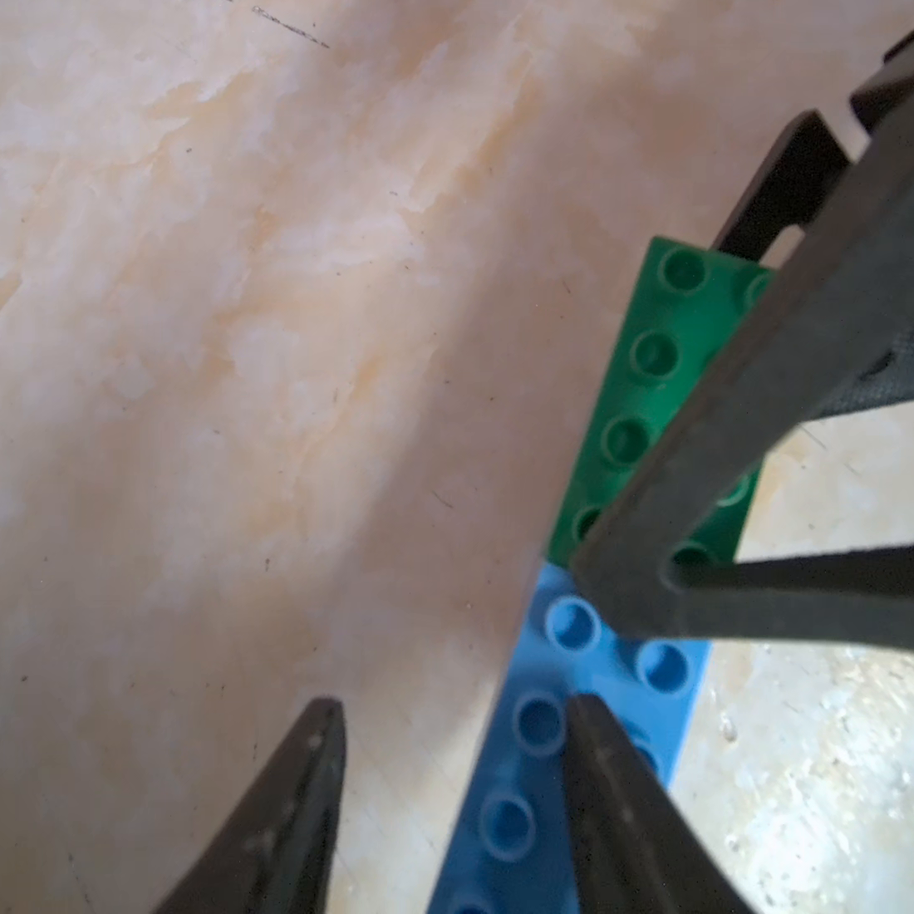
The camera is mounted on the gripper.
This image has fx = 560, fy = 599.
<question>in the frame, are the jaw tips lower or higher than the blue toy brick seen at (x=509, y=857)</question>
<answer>higher</answer>
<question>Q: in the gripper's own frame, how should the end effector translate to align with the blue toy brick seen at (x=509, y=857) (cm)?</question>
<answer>right 1.0 cm and down 1.6 cm</answer>
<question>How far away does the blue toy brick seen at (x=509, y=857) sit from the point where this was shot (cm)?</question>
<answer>9.3 cm</answer>
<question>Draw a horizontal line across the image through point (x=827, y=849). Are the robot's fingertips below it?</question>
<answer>no</answer>
